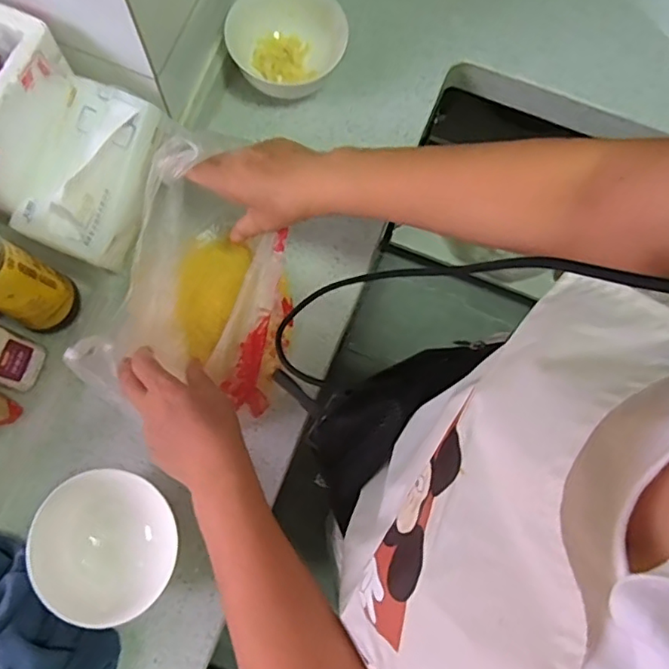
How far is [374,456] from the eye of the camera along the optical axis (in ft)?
1.47

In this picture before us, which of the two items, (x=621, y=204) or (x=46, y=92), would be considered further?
(x=46, y=92)

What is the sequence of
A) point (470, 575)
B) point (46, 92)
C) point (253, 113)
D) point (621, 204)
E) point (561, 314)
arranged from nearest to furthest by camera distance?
point (470, 575) → point (561, 314) → point (621, 204) → point (46, 92) → point (253, 113)

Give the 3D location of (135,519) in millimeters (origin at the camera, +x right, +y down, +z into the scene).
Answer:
(-179, 166, 501)

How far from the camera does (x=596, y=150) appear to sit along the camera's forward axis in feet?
1.18

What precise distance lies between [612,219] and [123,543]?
1.510ft

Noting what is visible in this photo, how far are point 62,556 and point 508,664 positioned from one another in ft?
1.34

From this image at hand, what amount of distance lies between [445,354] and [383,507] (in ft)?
0.50

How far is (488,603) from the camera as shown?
0.764 ft

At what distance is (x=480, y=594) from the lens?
0.777 ft

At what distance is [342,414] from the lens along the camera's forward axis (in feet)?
1.49

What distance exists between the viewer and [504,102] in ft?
2.38

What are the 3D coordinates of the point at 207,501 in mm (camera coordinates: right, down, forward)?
(-92, 121, 408)

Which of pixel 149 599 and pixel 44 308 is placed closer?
pixel 149 599

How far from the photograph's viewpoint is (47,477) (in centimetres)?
55.3

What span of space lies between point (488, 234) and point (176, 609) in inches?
17.25

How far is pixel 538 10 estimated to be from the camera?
0.70 metres

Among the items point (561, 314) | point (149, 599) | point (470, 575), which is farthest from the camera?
point (149, 599)

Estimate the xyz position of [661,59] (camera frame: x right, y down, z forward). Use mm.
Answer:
(384, -323, 702)

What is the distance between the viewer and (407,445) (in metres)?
0.42

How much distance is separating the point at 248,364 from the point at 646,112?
1.769ft

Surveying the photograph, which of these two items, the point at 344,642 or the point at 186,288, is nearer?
the point at 344,642

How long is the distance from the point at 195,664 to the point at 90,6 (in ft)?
1.97
